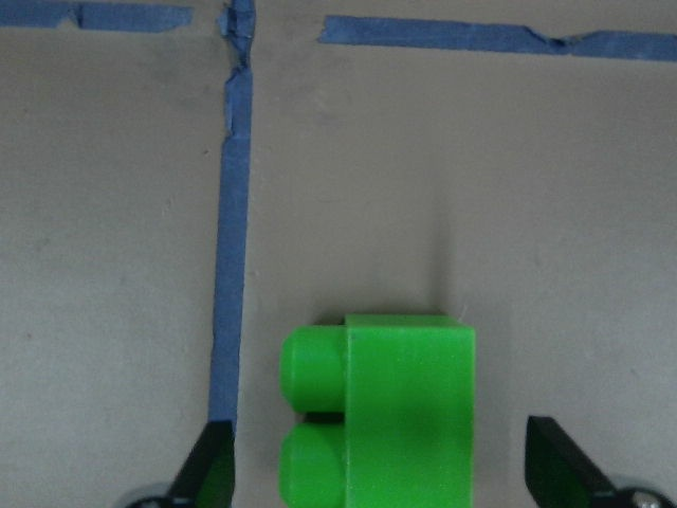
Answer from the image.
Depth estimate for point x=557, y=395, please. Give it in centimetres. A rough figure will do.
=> approximately 17 cm
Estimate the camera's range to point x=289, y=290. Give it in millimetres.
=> approximately 175 mm
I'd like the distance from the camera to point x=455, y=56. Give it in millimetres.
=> approximately 174 mm
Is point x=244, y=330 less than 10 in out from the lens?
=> yep
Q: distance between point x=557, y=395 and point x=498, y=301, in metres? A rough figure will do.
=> approximately 0.04 m
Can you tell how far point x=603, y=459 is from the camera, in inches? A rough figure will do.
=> approximately 7 in
